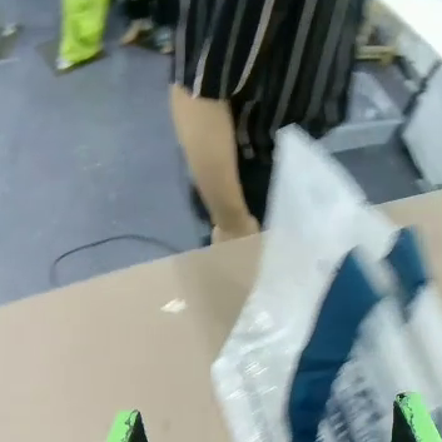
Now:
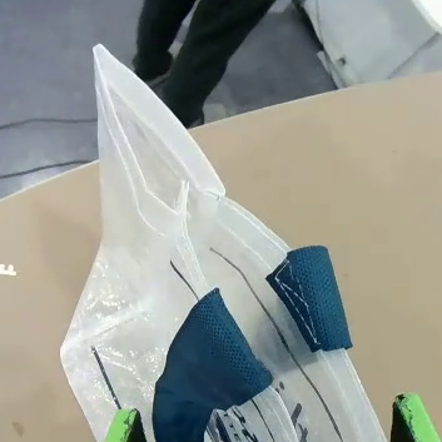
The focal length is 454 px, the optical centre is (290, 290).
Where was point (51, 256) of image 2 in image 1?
[209, 300]
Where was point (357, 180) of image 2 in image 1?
out of view
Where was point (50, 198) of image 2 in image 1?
[210, 259]
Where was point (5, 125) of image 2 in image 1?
[137, 235]
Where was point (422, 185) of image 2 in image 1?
out of view
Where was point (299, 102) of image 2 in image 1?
[400, 202]
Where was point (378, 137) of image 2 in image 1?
out of view
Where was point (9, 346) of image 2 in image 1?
[168, 361]
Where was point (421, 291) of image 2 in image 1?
out of view
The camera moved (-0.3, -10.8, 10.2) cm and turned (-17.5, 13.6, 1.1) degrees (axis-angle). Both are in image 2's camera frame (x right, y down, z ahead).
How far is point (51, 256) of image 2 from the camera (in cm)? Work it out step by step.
In image 1: (209, 300)
Lens distortion: too large to triangulate
Estimated depth ≈ 36.3 cm
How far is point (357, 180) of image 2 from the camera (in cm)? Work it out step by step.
In image 1: out of view, so can't triangulate
Estimated depth ≈ 52.1 cm
